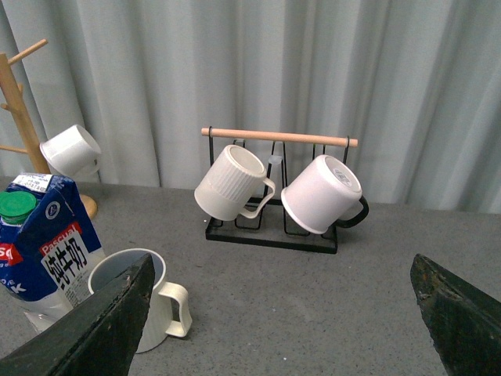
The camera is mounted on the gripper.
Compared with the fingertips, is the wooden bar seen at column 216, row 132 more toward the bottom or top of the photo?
top
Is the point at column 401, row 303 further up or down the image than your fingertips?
down
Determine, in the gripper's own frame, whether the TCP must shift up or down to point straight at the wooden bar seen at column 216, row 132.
down
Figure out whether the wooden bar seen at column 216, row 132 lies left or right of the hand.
left
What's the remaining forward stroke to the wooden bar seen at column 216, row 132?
41.4 centimetres
